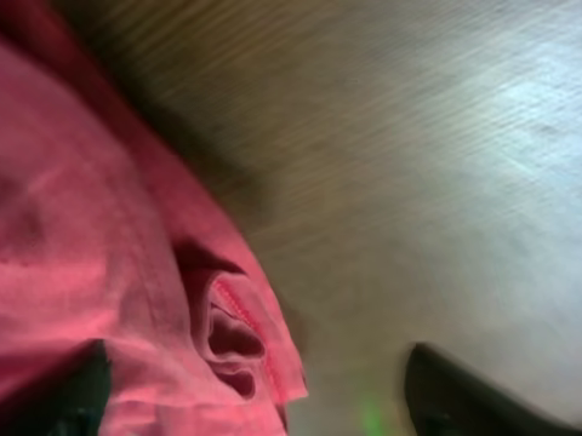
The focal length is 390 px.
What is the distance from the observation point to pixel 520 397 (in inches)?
8.34

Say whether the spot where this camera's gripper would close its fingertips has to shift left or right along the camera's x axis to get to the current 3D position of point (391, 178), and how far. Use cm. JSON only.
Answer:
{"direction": "right", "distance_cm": 3.9}

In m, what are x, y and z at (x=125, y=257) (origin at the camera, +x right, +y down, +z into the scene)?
(-0.047, 0.011, 0.108)

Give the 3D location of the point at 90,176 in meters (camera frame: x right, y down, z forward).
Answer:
(-0.051, -0.011, 0.096)

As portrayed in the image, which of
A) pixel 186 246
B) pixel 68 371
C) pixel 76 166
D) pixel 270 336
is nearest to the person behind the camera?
pixel 68 371

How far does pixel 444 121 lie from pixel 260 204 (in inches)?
2.30

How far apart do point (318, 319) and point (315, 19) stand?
0.369 ft

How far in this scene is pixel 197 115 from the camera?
0.106 metres

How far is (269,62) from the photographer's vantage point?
0.099 meters

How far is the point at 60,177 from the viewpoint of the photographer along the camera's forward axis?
0.096 m

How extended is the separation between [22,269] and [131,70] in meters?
0.067

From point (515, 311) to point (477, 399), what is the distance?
116mm

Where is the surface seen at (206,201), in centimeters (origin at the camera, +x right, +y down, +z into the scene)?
(-2.6, -0.5, 11.8)

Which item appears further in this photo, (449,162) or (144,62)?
(449,162)

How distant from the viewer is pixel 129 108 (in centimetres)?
9.6

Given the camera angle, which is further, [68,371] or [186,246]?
[186,246]

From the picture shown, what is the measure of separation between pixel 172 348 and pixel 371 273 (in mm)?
75

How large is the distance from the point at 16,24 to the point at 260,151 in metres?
0.065

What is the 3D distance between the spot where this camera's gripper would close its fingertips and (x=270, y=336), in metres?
0.061

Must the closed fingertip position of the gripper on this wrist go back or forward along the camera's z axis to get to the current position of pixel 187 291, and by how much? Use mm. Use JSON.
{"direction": "forward", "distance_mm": 25}

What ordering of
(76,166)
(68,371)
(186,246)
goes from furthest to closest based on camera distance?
(186,246) > (76,166) > (68,371)

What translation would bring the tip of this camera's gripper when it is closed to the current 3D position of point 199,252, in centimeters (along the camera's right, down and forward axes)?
(-2.1, -2.3, 2.9)

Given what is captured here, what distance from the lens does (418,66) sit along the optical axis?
0.338 ft

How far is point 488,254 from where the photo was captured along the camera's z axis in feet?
0.479

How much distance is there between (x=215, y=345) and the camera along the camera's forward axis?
130 mm

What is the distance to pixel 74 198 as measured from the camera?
0.327 ft

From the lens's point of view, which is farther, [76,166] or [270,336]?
[270,336]
